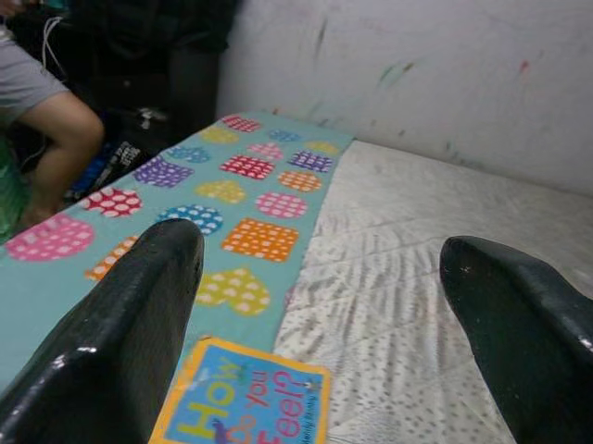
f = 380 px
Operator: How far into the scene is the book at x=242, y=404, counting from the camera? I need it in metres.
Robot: 0.438 m
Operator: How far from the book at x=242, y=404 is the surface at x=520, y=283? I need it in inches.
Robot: 17.0 in
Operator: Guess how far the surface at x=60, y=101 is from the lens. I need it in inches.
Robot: 39.0 in
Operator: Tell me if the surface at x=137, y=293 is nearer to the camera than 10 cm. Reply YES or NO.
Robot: YES
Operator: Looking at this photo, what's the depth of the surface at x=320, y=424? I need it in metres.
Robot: 0.438 m
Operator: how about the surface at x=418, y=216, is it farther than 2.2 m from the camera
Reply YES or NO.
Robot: NO
